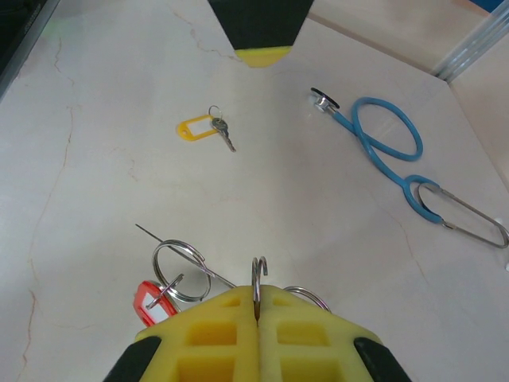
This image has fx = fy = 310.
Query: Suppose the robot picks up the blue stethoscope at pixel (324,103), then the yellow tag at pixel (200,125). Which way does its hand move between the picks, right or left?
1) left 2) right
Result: 1
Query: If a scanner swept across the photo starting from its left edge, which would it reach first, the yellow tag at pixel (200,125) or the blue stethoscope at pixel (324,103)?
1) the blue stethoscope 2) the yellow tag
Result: 2
